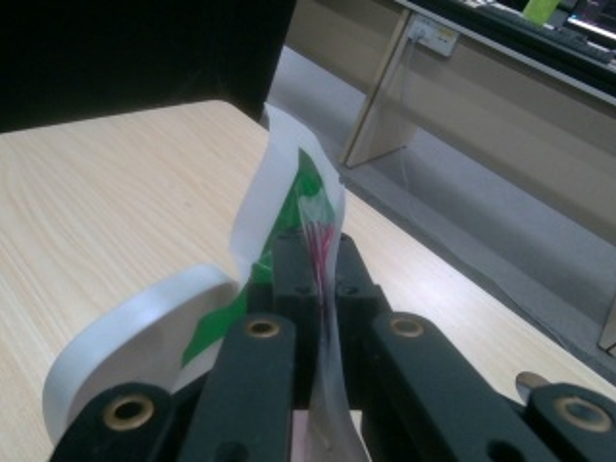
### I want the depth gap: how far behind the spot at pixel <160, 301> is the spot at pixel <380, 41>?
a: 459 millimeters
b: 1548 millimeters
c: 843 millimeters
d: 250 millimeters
b

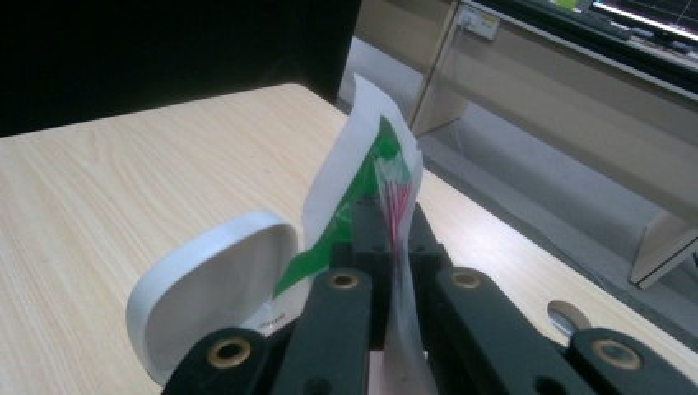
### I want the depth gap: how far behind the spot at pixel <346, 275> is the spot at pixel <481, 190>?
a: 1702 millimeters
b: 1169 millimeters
a

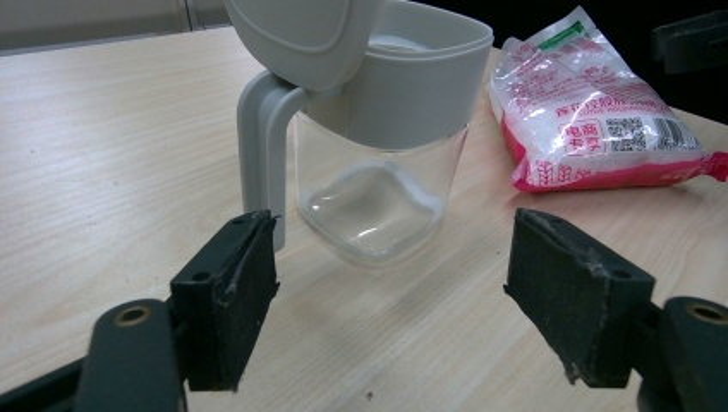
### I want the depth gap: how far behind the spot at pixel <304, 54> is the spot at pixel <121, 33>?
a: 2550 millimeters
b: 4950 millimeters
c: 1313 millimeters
c

